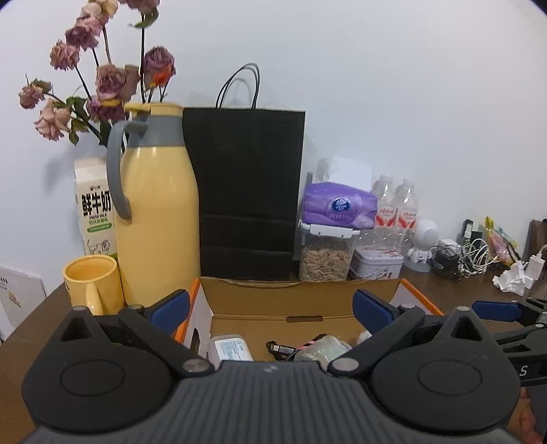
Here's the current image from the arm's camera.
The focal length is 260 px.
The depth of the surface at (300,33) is 462 millimetres.
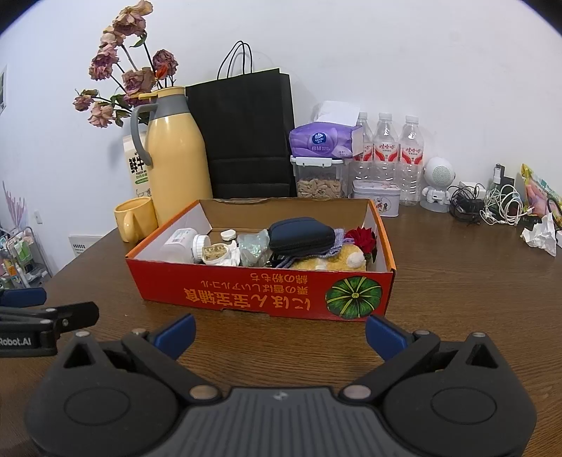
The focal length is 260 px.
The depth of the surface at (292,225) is 313 millimetres.
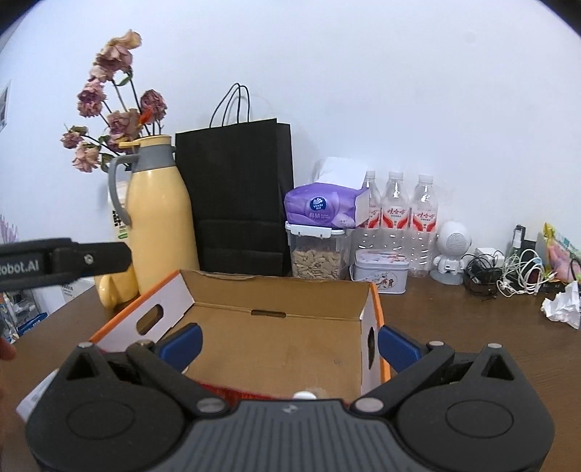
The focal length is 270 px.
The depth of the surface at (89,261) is 120 millimetres.
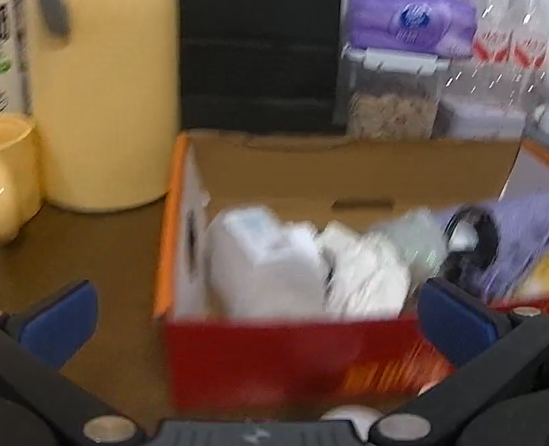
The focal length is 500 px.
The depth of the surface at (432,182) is 462 millimetres.
